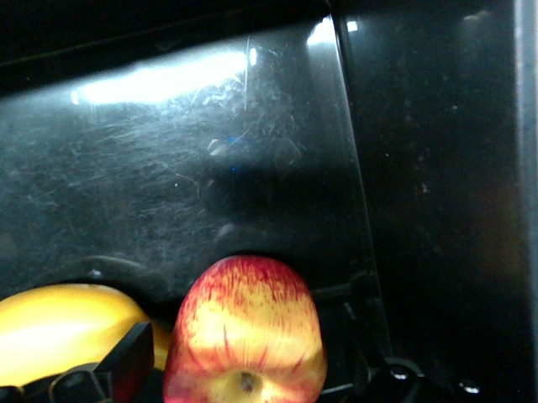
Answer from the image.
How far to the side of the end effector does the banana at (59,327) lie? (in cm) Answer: left by 8.4
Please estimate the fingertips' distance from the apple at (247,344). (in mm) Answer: 46
